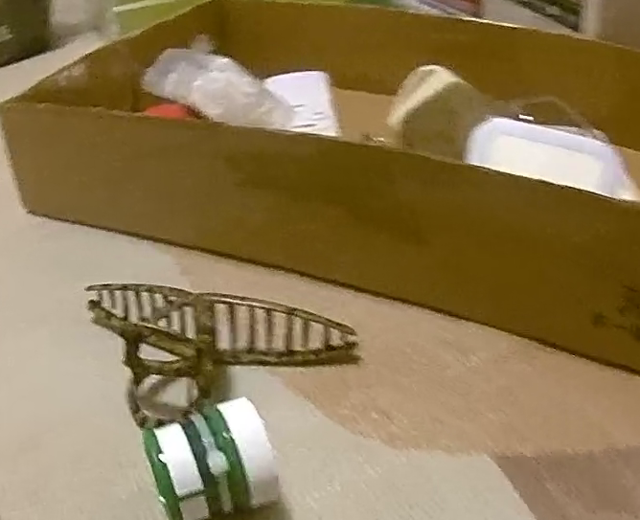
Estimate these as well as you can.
**Which one's further back, pixel (363, 150) or pixel (562, 44)?**
Pixel (562, 44).

**Figure out the depth difference between pixel (244, 103) and the closer pixel (55, 440)
Measure in inches. A rough figure will do.**
5 in.

**Can you see whether pixel (50, 171) or pixel (629, 410) is farther from the camera?**
Pixel (50, 171).

**Can you tell how far pixel (356, 435) is from the camera, in inches? A rough figure will do.**
9 in.

**What's the length of the vector from pixel (562, 44) to pixel (363, 150), in inches? A rough figure will do.**
8 in.

